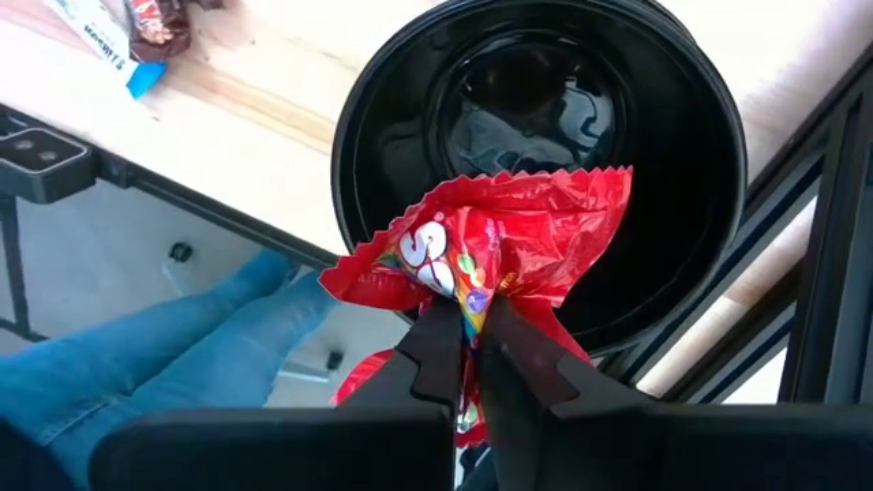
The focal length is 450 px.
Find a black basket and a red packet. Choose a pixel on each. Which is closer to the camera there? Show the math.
Black basket: at (368, 111), depth ≈ 16.4 cm
Red packet: at (480, 255), depth ≈ 9.5 cm
Comparison: 9.5 < 16.4
Closer: red packet
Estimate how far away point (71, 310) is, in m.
1.830
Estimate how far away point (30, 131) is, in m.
0.313
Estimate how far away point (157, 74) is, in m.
0.284
